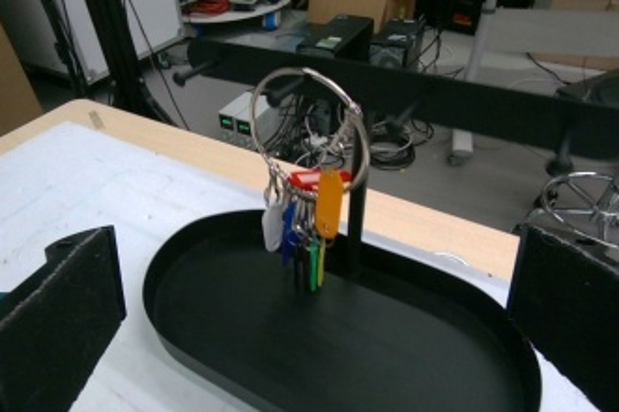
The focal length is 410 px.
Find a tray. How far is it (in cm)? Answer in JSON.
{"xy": [386, 360], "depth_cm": 30.0}
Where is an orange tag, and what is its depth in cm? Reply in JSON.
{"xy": [330, 182], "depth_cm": 26.3}
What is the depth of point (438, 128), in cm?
174.4
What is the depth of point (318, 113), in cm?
170.8
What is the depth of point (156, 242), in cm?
40.4
